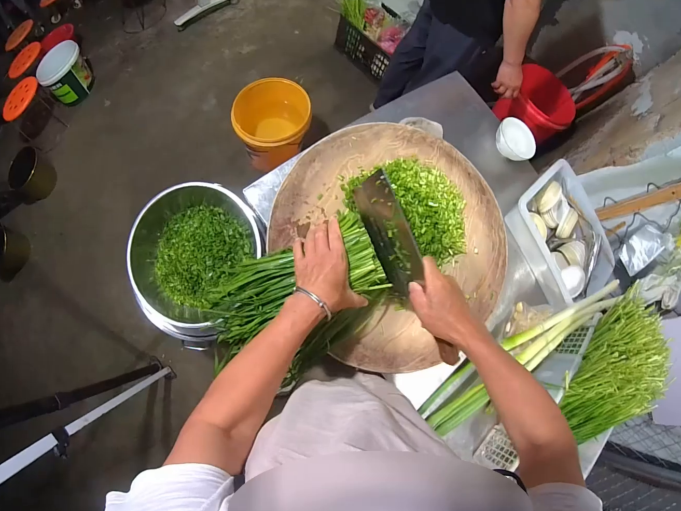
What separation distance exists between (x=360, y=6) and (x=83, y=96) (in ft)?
5.097

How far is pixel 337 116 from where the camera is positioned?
1.523 metres

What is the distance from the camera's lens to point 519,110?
0.968m

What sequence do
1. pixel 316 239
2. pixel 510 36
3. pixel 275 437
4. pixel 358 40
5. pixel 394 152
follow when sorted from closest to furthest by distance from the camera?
pixel 275 437, pixel 316 239, pixel 394 152, pixel 510 36, pixel 358 40

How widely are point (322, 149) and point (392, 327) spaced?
346 mm

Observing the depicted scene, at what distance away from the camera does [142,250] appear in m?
0.828

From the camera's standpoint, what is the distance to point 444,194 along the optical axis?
1.841 feet

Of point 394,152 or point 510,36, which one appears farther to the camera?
point 510,36

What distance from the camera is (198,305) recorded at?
0.849m

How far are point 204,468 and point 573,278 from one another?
804 mm

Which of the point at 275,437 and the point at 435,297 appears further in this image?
the point at 435,297

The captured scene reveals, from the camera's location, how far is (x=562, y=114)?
3.081 feet

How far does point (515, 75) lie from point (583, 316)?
72.8cm

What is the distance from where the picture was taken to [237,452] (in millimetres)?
271

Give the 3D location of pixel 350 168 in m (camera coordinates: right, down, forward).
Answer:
(0.017, -0.160, 0.573)

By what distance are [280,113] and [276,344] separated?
108.8 cm

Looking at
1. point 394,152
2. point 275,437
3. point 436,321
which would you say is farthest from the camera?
point 394,152

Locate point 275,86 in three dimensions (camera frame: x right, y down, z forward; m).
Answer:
(-0.244, -0.635, 1.074)

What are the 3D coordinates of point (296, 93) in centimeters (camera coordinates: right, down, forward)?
(-16.7, -61.7, 110.3)

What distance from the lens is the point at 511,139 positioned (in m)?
0.700

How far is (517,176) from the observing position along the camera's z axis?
774 millimetres

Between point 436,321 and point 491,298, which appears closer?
point 436,321

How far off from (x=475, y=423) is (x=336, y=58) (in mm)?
1800
